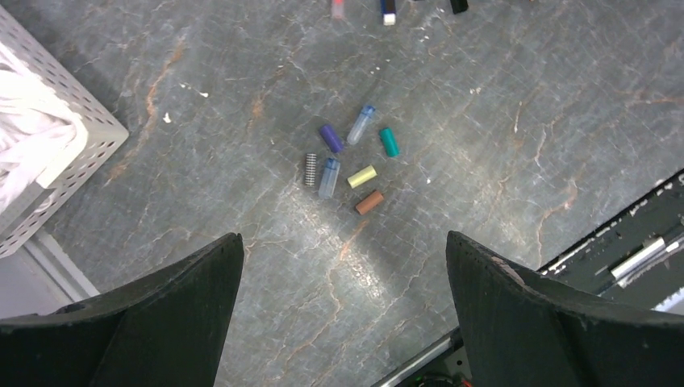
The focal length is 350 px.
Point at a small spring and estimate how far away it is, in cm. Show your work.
Position in the image: (310, 168)
Opposite edges: (309, 186), (311, 153)
Span in pixels = sqrt((311 - 309)^2 + (186 - 153)^2) = 33 px
Actual span: about 3.4 cm
Distance from the camera = focal length * actual span / span in pixels = 350 * 3.4 / 33 = 36.1 cm
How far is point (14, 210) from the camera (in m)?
0.294
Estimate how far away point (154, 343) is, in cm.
8.0
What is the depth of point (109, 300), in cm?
8.0
